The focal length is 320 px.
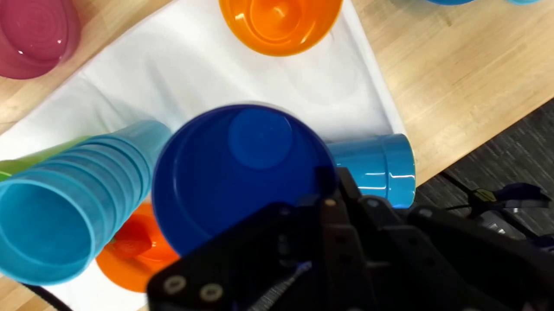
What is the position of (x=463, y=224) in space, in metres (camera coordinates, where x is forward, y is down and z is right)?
(0.112, 0.025, 0.066)

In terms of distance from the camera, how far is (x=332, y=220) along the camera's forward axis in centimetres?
11.2

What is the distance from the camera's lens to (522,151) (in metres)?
1.511

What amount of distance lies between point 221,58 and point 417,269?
0.346 m

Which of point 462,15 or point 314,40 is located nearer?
point 314,40

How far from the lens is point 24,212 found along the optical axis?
0.214 m

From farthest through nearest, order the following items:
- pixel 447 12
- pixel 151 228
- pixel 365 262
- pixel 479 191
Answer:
pixel 479 191 → pixel 151 228 → pixel 447 12 → pixel 365 262

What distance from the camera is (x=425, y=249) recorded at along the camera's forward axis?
0.092m

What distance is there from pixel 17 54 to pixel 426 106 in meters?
0.496

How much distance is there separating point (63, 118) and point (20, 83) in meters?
0.063

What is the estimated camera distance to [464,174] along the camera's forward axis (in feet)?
5.053

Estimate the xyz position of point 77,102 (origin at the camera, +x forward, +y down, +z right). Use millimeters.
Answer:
(385, -65, -242)

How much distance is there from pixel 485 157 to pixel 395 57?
142.2 centimetres

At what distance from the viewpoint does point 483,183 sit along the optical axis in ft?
5.113

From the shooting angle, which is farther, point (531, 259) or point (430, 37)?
point (430, 37)

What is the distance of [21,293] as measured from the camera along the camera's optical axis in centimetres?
47.3

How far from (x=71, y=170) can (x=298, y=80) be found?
262 millimetres

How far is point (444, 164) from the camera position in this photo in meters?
0.426

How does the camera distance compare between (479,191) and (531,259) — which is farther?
(479,191)

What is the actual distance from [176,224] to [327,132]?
269 millimetres

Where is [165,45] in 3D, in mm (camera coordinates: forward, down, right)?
(369, -128, -130)

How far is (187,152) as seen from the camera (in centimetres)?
19.5

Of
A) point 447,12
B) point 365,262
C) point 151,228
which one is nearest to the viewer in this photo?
point 365,262
